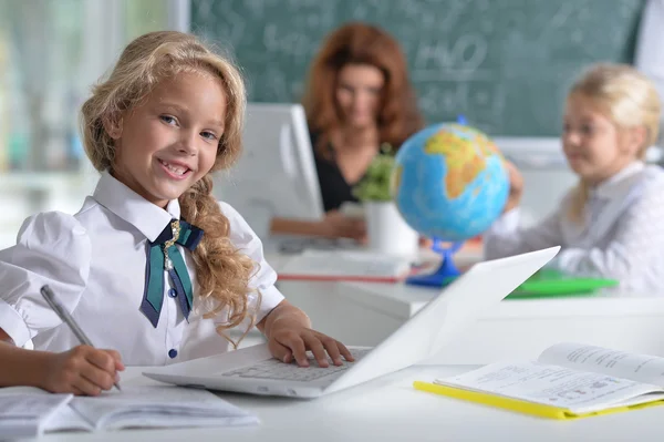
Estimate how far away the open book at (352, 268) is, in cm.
253.3
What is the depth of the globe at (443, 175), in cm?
225.8
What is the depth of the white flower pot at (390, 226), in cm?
302.9
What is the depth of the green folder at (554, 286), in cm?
211.5
